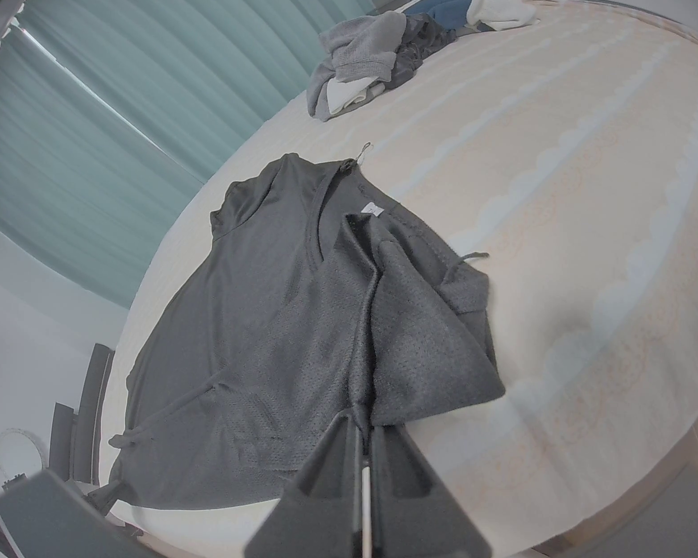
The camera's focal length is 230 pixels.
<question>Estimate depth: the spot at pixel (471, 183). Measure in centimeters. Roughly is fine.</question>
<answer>13 centimeters</answer>
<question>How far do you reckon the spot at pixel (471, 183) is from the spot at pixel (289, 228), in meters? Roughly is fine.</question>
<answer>0.16 meters</answer>
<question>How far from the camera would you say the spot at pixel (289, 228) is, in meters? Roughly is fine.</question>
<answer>0.22 meters</answer>
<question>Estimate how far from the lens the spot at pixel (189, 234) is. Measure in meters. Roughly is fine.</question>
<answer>0.59 meters</answer>
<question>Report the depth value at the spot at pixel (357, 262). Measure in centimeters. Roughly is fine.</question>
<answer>13 centimeters</answer>
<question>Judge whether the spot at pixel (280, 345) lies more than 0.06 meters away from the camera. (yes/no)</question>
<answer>yes</answer>
